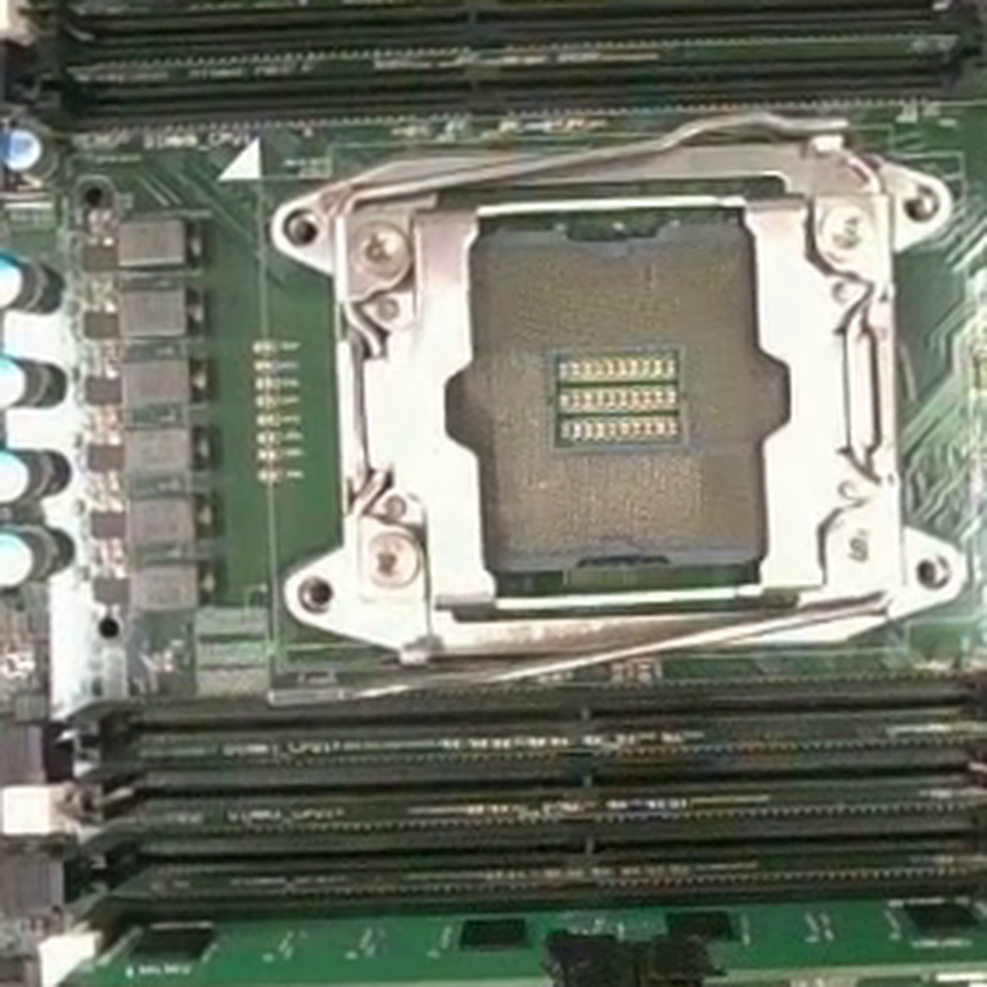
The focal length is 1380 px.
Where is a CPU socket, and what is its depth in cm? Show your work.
Position in the image: (617, 362)
Edge pixels: (342, 396), (895, 380)
Size in pixels = √((895 - 342)² + (396 - 380)²) = 553 px
Physical size ≈ 8.3 cm
Distance = focal length · physical size / size in pixels = 1380 · 8.3 / 553 = 20.7 cm
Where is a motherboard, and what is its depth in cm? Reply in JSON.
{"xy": [502, 379], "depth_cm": 20.8}
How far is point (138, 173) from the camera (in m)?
0.21
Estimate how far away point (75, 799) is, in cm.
19.8
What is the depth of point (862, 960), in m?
0.19
